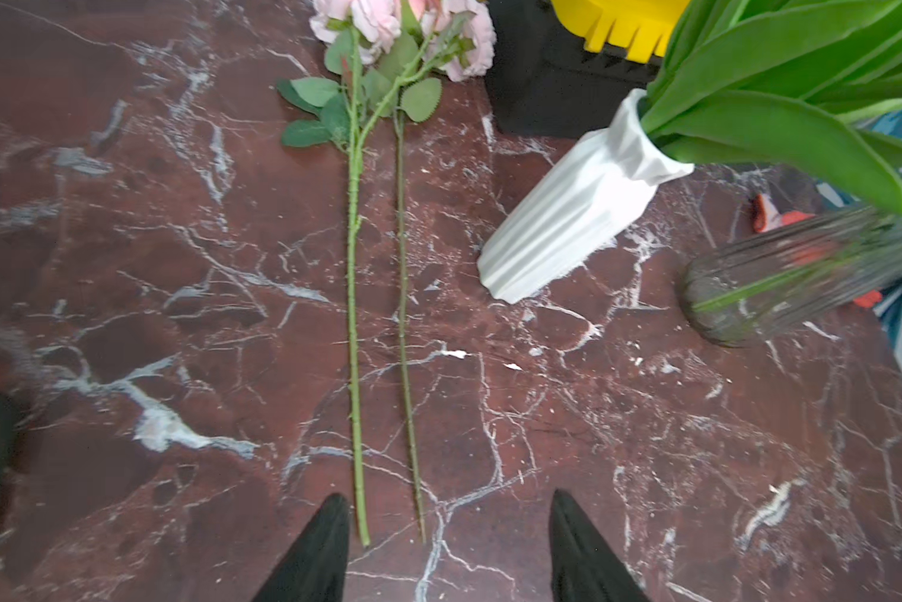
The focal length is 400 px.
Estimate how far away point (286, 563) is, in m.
0.072
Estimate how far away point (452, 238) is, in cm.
36.8
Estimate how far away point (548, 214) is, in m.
0.269
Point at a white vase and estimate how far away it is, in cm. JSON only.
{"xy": [574, 215], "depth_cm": 25.2}
